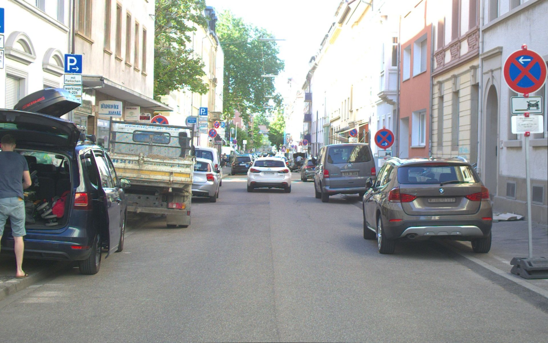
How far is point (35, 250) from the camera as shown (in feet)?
38.3

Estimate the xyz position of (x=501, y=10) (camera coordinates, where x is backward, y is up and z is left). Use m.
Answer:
(-26.05, 4.16, -6.10)

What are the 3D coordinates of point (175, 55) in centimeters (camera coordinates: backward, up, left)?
(-5982, 682, 594)

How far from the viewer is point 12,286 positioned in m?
10.9

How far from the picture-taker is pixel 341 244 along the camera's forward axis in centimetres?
1701

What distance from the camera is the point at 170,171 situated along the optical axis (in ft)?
63.0

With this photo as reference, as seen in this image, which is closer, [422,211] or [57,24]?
[422,211]

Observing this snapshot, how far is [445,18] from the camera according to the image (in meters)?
34.4

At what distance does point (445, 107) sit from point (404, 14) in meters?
10.1

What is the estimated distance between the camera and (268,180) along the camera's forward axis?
129ft

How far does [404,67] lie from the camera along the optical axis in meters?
43.3

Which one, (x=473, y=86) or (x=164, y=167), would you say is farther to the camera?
(x=473, y=86)

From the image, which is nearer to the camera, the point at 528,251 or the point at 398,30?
the point at 528,251

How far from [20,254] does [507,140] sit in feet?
51.9

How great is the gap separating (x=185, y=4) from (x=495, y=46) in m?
34.0

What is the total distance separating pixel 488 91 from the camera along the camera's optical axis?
26.7m

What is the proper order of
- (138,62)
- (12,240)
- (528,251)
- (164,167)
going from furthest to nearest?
(138,62)
(164,167)
(528,251)
(12,240)

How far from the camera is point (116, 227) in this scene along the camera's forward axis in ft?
40.2

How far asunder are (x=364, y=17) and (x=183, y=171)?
47013mm

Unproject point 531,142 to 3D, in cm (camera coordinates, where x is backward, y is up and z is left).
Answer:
(-2254, 58, -599)

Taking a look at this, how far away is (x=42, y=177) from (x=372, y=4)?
47.8 metres

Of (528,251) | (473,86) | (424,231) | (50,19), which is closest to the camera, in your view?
(424,231)

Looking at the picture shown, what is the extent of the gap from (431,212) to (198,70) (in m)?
45.5
